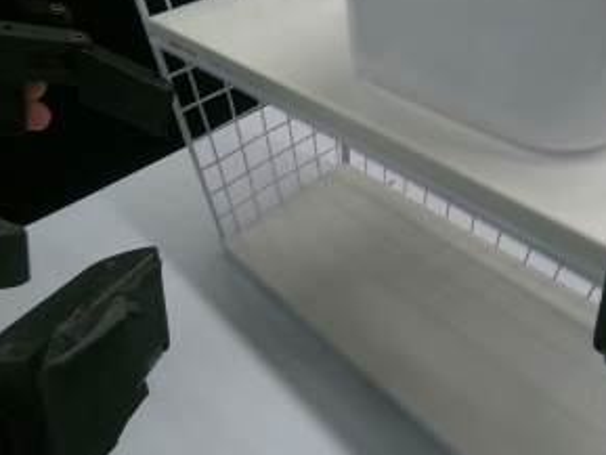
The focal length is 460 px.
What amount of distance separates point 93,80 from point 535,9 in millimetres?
166

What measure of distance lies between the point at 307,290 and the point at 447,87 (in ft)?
0.739

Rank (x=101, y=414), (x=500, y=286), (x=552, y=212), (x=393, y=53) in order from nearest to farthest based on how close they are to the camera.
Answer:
(x=101, y=414)
(x=552, y=212)
(x=393, y=53)
(x=500, y=286)

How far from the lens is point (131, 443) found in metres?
0.302

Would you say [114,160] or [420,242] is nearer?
[420,242]

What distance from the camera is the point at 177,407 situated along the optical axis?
1.036 feet

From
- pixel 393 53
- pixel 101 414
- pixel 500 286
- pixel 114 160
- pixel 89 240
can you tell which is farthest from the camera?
pixel 114 160

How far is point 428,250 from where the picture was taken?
1.201 ft

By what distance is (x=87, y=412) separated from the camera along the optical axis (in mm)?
66

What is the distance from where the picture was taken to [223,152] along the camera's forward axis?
0.525 metres

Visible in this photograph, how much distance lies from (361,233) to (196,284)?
0.481 ft

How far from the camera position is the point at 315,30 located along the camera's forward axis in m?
0.238

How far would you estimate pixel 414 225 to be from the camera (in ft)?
1.272

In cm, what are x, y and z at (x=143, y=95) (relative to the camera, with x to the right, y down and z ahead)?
(-6.5, -5.4, 19.5)

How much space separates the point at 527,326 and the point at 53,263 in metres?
0.404

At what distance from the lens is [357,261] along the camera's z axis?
36.8 cm

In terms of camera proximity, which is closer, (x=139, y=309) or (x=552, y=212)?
(x=139, y=309)

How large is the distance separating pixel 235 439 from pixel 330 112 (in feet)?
0.725

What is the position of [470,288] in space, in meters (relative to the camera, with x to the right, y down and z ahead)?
(0.127, 0.046, 0.334)

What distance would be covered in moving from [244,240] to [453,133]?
0.271m

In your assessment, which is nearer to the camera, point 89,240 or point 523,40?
point 523,40

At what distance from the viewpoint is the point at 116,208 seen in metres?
0.478

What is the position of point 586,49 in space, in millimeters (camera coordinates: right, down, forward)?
(76, -48, 117)
